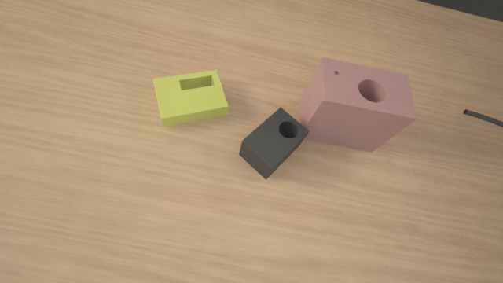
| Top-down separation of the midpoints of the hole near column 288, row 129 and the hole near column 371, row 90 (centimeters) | 8 |
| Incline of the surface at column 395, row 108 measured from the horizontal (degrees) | 0 |
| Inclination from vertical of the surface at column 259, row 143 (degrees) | 90 |
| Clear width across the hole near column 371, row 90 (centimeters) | 3 |
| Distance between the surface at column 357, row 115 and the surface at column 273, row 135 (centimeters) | 8 |
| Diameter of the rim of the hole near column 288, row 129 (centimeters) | 2 |
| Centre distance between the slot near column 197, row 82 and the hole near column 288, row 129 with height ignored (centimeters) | 12 |
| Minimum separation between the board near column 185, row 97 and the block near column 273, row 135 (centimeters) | 5 |
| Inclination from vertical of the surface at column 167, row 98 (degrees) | 90 |
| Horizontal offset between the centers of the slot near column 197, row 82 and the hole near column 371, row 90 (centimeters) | 18 |
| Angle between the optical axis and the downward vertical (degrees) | 28 |
